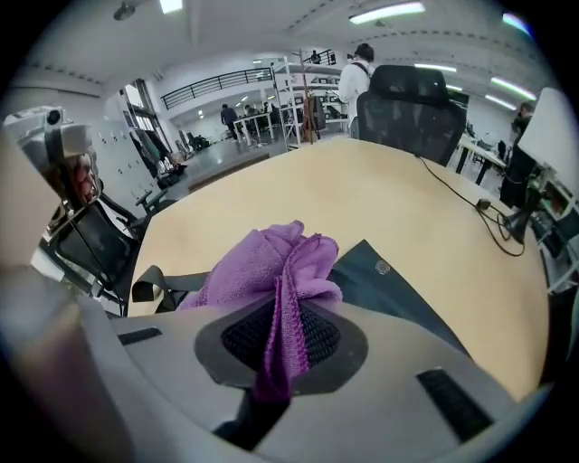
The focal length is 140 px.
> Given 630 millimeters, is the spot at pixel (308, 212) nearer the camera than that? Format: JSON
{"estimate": true}
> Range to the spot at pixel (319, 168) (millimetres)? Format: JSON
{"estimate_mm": 393}
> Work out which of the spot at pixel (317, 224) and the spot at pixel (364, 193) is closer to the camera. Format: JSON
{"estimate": "spot at pixel (317, 224)"}
